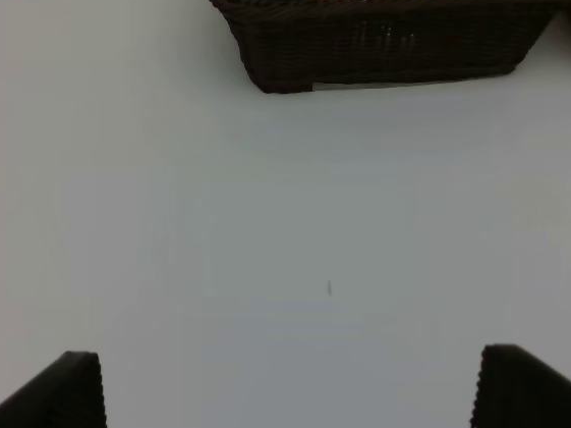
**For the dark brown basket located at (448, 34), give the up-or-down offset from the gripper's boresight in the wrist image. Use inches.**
up: 0.7

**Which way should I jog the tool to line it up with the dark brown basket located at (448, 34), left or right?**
right

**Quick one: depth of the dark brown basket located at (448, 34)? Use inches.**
18.8

